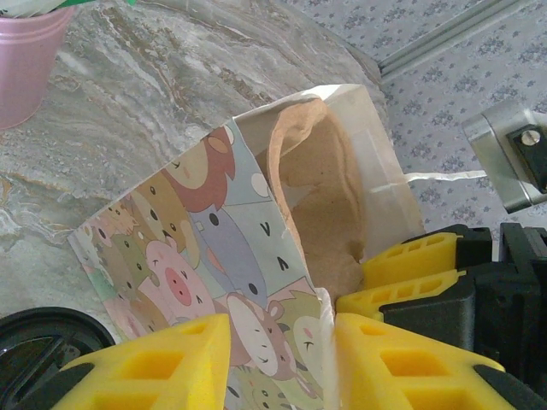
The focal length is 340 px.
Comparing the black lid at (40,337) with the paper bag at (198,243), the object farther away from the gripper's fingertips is the black lid.
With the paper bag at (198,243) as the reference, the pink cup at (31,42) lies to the left in the picture.
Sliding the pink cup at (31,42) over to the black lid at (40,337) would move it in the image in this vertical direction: down.
